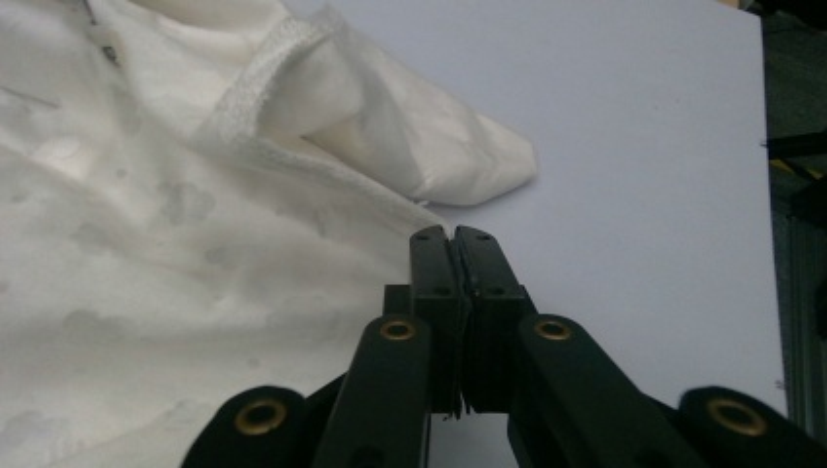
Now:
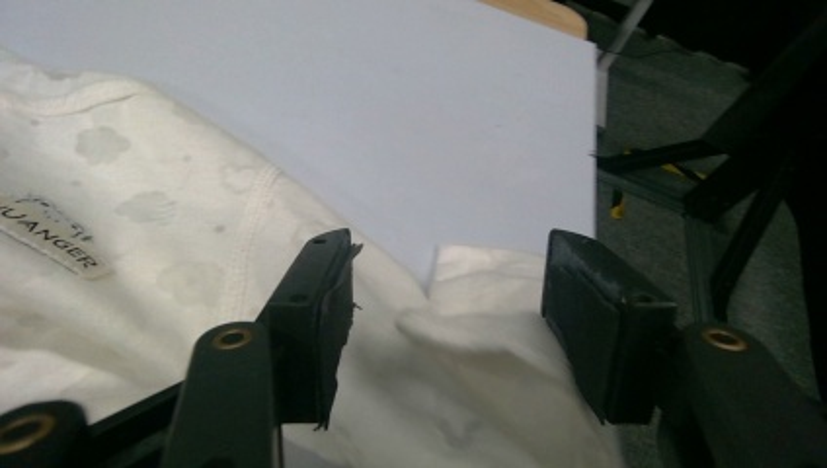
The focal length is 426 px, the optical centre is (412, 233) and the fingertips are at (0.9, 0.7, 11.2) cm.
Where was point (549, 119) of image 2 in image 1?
[712, 103]
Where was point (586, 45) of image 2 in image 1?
[751, 18]
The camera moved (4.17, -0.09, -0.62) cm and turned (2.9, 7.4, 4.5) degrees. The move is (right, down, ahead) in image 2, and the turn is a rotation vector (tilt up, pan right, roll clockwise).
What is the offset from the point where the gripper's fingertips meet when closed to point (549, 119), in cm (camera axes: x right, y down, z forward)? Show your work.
Match in image 1: (712, 103)
Lens distortion: small
Without the rotation = (712, 103) rotated by (-2.9, -7.4, -4.5) degrees = (624, 116)
Shift in x = 624 - 549 = 75 px
Pixels from centre = 624 - 412 = 212 px
Depth = (focal length * move right - pixels from centre * move ahead) / shift = (426 * 4.17 - 212 * (-0.62)) / 75 = (1776.42 - (-131.44)) / 75 = 1907.86 / 75 = 25.4 cm
Right of the camera = (x - centre x) * depth / focal length = (549 - 412) * 25.4 / 426 = 8.2 cm
Down from the camera = (y - centre y) * depth / focal length = (119 - 233) * 25.4 / 426 = -6.8 cm
Offset = (right, down, depth) - fingertips = (8.2, -6.8, 25.4) - (0.9, 0.7, 11.2) = (7.3, -7.5, 14.2) cm
If I closed now, would that point be between the fingertips? no
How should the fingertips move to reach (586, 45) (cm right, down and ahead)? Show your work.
Match in image 1: (751, 18)
Lens distortion: small
Without the rotation = (751, 18) rotated by (-2.9, -7.4, -4.5) degrees = (648, 40)
Shift in x = 648 - 586 = 62 px
Pixels from centre = 648 - 412 = 236 px
Depth = (focal length * move right - pixels from centre * move ahead) / shift = (426 * 4.17 - 236 * (-0.62)) / 62 = (1776.42 - (-146.32)) / 62 = 1922.74 / 62 = 31.0 cm
Right of the camera: about 12.8 cm
Down from the camera: about -13.9 cm
Offset = (right, down, depth) - fingertips = (12.8, -13.9, 31.0) - (0.9, 0.7, 11.2) = (11.9, -14.6, 19.8) cm
If I closed now, would that point be between the fingertips? no
